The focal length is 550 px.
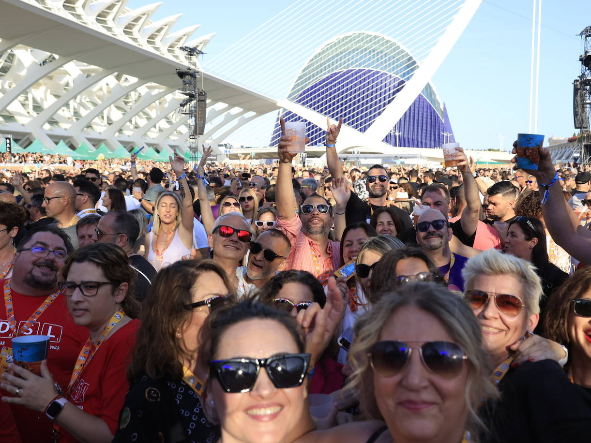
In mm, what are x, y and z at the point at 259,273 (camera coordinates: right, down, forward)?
(-259, 368, 3947)

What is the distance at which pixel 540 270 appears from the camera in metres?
3.40

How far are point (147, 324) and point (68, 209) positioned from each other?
3627 millimetres

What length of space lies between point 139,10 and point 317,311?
4743cm

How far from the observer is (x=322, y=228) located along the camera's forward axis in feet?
14.2

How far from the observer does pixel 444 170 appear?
17697 mm

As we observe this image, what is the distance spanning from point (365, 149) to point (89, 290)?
4915 cm

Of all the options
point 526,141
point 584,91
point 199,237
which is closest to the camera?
point 526,141

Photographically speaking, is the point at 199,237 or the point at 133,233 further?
the point at 199,237

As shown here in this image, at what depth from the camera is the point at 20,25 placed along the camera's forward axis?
1167 inches

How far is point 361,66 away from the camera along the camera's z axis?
69360 mm

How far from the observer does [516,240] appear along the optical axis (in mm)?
3522

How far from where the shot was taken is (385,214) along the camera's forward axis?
15.3 feet

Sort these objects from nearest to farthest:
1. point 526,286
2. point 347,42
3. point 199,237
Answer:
point 526,286 → point 199,237 → point 347,42

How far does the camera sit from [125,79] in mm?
57861

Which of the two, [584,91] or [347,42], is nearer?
[584,91]

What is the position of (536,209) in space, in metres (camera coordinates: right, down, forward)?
(1.98, -0.10, 4.50)

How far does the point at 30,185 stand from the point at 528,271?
30.1 feet

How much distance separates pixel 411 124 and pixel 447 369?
74399 mm

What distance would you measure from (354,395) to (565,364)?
2.81 ft

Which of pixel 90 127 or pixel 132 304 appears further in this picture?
pixel 90 127

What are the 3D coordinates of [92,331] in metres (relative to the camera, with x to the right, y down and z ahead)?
(-0.96, 0.52, 2.62)

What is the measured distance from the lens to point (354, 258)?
391cm
